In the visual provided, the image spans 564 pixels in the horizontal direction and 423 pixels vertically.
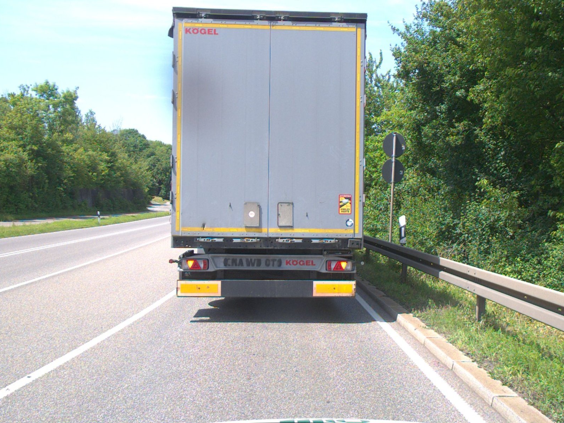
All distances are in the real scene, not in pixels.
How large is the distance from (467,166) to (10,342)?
11885mm

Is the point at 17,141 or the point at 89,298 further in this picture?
the point at 17,141

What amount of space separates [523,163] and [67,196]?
58.1m

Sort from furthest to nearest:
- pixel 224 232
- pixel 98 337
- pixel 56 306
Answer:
pixel 56 306 > pixel 224 232 > pixel 98 337

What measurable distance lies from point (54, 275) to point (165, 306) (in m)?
4.92

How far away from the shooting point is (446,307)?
27.0ft

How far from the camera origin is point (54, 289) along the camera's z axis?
34.0ft

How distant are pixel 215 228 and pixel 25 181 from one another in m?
48.1

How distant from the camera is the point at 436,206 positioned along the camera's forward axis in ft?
50.4

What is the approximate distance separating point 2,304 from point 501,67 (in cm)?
983

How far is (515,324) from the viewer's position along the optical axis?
737cm

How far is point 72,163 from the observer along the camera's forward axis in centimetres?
5787

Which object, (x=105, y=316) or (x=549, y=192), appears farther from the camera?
(x=549, y=192)

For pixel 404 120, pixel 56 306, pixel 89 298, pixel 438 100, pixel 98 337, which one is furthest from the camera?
pixel 404 120

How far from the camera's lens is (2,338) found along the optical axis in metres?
6.64

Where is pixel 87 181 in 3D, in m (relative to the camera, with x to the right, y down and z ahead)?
(-24.07, -3.58, 70.96)

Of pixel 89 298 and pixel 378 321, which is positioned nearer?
pixel 378 321

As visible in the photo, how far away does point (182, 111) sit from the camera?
24.3 ft

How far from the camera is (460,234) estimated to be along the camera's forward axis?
1494cm

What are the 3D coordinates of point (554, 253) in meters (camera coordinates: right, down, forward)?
(4.71, 0.70, 9.73)

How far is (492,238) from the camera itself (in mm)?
13294

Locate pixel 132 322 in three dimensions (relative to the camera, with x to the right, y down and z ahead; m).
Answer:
(-1.97, 1.39, 7.58)

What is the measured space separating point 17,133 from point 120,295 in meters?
49.6
